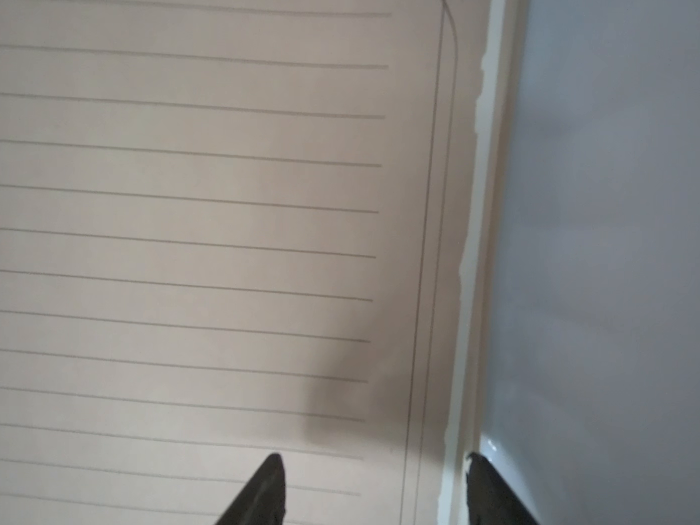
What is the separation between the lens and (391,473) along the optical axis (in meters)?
0.102

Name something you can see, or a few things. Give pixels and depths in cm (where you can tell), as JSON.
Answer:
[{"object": "white box floor", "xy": [682, 236]}, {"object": "top sheet", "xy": [166, 236], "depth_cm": 10.2}]

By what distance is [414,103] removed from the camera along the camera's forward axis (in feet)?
0.297

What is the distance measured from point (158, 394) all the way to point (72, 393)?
0.028m

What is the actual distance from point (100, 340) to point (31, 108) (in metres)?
0.064

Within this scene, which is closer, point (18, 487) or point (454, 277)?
point (454, 277)

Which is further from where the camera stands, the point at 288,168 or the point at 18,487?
the point at 18,487

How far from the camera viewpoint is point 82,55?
0.099 m

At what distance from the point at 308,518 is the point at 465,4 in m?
0.146

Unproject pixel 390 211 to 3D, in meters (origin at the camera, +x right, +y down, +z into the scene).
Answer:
(0.012, -0.013, 0.094)

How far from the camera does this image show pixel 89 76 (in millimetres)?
100

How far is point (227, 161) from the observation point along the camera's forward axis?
0.321ft

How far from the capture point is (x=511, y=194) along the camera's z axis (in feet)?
0.285

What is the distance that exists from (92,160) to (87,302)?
0.128 feet

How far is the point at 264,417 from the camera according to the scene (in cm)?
10.5

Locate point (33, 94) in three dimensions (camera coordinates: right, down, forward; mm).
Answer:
(-87, -43, 102)

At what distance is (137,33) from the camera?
0.318 ft
